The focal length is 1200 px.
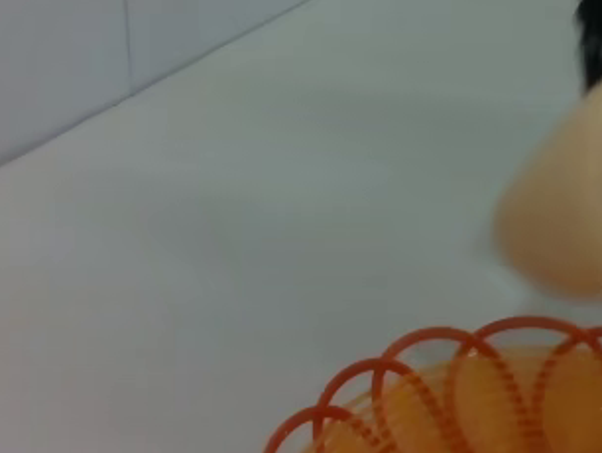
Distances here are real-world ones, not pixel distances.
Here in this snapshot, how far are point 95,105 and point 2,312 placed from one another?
0.22 meters

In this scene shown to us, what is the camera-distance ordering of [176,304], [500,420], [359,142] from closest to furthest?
[500,420]
[176,304]
[359,142]

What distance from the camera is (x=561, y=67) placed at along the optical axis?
792mm

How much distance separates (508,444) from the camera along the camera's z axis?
40.8 cm

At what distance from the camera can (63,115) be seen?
68.1 cm

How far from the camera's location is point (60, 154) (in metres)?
0.65

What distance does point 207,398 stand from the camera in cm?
45.7

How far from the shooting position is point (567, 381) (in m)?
0.41

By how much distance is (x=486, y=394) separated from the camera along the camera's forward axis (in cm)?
41.7

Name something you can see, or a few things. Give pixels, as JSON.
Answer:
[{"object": "pastry", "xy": [595, 203]}]

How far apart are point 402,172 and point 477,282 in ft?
0.39

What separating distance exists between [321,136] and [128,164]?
11.0 cm

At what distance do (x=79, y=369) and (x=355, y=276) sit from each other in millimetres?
130

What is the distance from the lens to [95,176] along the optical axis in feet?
2.06

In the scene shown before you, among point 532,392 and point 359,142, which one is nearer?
point 532,392

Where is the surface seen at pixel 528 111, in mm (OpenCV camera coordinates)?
(138, -70, 718)

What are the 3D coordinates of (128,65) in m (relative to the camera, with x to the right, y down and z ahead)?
(-0.103, -0.096, 0.721)

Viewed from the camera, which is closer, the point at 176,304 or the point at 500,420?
the point at 500,420
